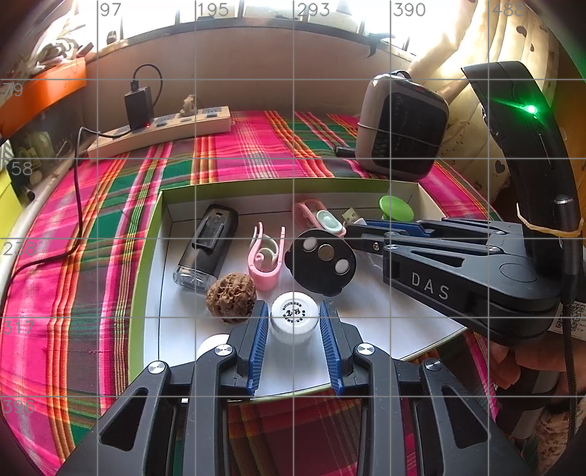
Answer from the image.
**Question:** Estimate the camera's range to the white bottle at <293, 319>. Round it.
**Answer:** 0.11m

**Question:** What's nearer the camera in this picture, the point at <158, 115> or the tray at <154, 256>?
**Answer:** the tray at <154, 256>

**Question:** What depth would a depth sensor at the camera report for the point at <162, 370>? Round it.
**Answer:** 0.06m

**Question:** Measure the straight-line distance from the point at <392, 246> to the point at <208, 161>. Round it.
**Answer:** 0.23m

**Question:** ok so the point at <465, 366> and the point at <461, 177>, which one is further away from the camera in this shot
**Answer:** the point at <461, 177>

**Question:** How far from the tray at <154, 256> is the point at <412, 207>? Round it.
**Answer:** 0.24m

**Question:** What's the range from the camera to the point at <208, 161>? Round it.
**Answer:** 0.24m

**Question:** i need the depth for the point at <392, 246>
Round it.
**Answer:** 0.11m

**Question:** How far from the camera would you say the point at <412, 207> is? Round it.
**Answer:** 0.21m

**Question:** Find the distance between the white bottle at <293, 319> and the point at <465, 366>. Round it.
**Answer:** 0.15m

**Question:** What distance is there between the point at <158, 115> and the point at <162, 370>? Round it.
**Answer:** 0.53m

